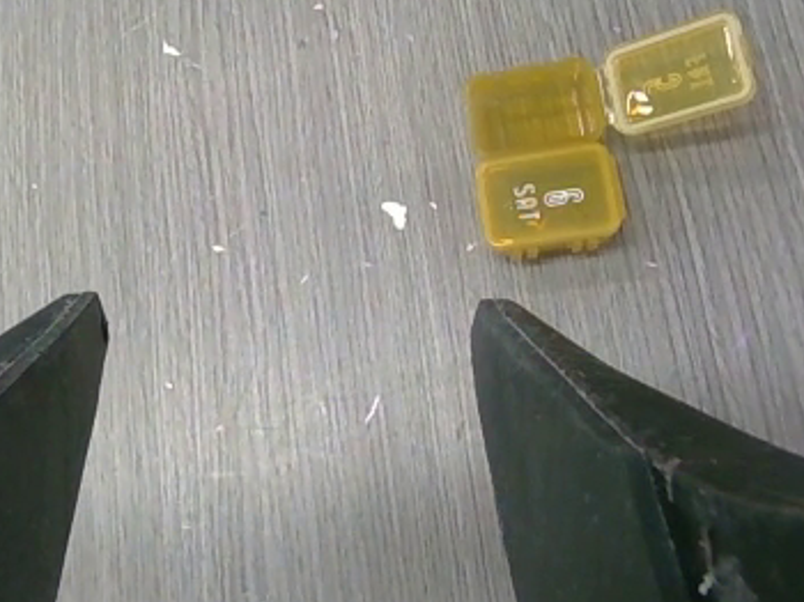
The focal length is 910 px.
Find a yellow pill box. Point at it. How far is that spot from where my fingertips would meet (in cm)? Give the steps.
Where the fingertips would meet: pixel (284, 318), depth: about 14.9 cm
Yellow pill box: pixel (547, 201), depth: about 26.8 cm
Forward = object depth - fingertip depth = 26.8 - 14.9 = 11.9 cm
Right of the fingertips: about 7.6 cm
Down from the fingertips: about -2.1 cm
Straight-line distance = sqrt(forward^2 + right^2 + down^2) = sqrt(11.9^2 + 7.6^2 + (-2.1)^2) = 14.3 cm
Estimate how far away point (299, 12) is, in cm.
33.0
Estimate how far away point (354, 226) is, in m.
0.305
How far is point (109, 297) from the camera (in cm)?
32.0
